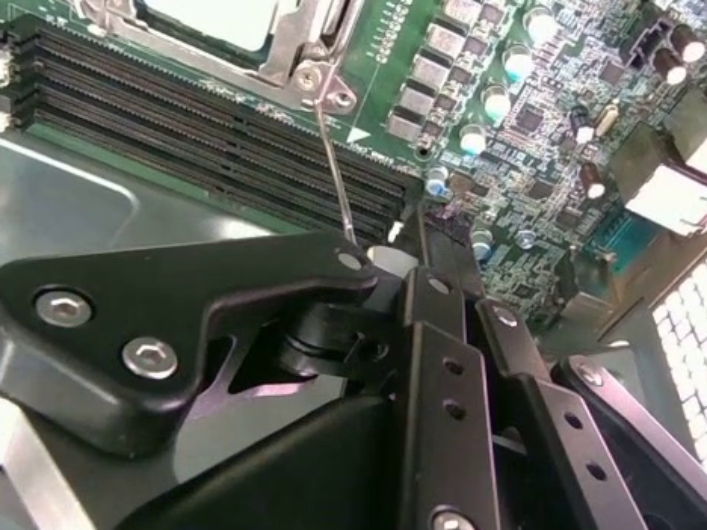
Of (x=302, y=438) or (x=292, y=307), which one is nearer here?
(x=302, y=438)

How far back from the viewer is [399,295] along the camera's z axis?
0.390 ft

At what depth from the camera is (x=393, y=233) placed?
211mm

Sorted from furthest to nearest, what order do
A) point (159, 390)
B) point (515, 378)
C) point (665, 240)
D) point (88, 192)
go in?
point (88, 192) → point (665, 240) → point (515, 378) → point (159, 390)

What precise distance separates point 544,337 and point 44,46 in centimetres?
21.4

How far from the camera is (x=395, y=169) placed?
0.213 metres

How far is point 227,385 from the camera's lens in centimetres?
10.0

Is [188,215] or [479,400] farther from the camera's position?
[188,215]

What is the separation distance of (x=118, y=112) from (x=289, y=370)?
0.477ft

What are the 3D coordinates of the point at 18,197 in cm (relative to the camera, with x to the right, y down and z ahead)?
(-11.4, -2.3, 21.0)

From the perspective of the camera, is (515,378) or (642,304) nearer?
(515,378)

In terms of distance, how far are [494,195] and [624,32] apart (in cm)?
6.7

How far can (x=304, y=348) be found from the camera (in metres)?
0.108

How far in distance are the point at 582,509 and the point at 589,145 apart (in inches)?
5.91

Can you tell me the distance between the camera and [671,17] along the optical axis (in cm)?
16.6

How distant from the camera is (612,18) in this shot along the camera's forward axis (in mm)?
171

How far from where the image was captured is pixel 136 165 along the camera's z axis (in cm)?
22.9

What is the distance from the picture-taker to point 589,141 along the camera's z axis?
0.194 meters

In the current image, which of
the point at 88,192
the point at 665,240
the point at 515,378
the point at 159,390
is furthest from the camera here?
the point at 88,192

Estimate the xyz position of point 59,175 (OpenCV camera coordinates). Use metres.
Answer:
(-0.107, -0.032, 0.224)

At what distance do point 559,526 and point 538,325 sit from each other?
18.3cm

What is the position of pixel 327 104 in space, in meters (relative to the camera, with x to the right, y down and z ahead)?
(-0.009, -0.053, 0.202)

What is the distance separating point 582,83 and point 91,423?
0.170 m
